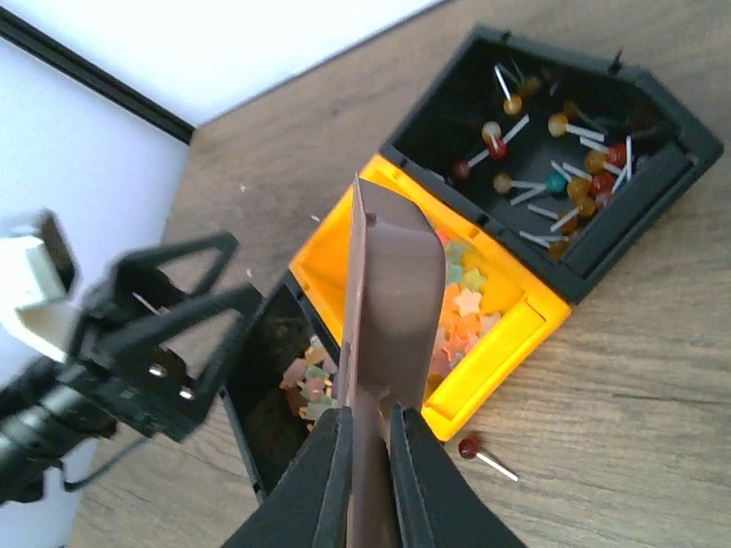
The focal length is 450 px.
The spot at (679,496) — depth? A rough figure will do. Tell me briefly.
23 centimetres from the camera.
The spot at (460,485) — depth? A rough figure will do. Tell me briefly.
6 centimetres from the camera.
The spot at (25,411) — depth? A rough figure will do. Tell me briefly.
24 centimetres from the camera.
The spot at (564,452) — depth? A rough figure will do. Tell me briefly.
27 centimetres from the camera.
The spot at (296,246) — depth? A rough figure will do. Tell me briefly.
51 centimetres from the camera.
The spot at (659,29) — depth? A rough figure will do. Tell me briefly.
32 centimetres from the camera.
